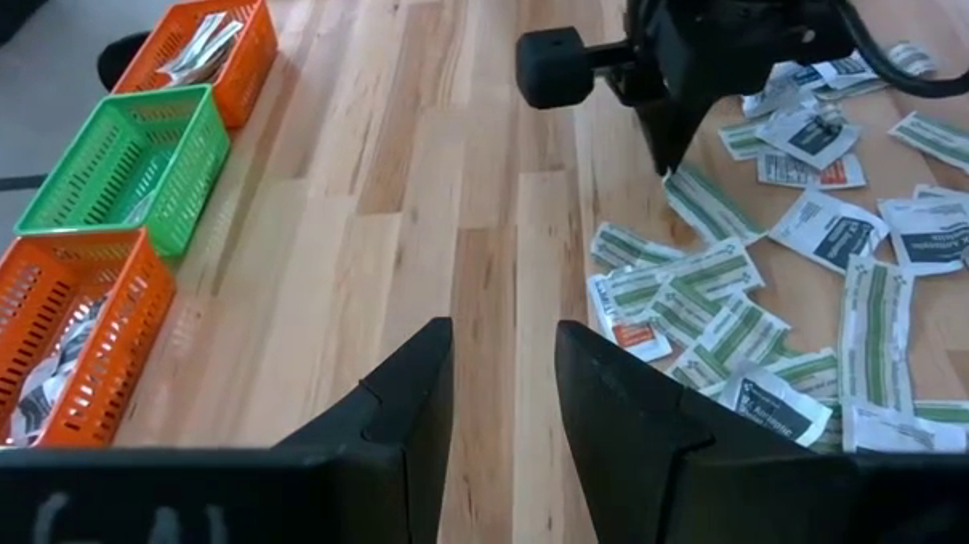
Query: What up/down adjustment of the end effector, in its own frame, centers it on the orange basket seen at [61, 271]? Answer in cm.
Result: down by 8.7cm
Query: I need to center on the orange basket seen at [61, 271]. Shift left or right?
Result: left
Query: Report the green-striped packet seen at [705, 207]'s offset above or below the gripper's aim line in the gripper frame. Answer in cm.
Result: down by 2.8cm
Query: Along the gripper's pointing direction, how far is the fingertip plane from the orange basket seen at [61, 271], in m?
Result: 0.270m
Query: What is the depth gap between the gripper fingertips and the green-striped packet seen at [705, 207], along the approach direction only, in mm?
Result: 237mm
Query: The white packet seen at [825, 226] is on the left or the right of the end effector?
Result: right
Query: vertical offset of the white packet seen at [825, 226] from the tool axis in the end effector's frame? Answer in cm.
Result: down by 3.3cm
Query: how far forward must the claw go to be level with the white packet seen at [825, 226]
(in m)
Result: 0.208m
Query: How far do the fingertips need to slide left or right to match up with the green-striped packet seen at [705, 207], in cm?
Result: right by 14.8cm
